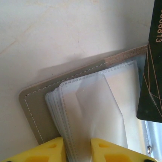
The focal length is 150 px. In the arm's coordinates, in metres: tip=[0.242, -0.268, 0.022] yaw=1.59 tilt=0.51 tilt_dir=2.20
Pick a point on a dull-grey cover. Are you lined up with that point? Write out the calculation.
Dull-grey cover: pixel (35, 113)
Going straight down, the gripper lands at: (77, 145)
Error right in the picture ≈ -0.024 m
Error up in the picture ≈ 0.023 m
Picture right, in the arm's axes = (cos(yaw), sin(yaw)) = (cos(1.59), sin(1.59)) = (-0.019, 1.000)
Picture up, in the arm's axes = (-sin(yaw), cos(yaw)) = (-1.000, -0.019)
Move = error right × picture right + error up × picture up = -0.024 × (-0.019, 1.000) + 0.023 × (-1.000, -0.019) = (-0.023, -0.024) m
New position = tip + move = (0.242, -0.268) + (-0.023, -0.024) = (0.219, -0.292) m
Length of the move = √((-0.023)² + (-0.024)²) = 0.033 m
Lined up (within 0.02 m)? 0.033 ≥ 0.02, so no
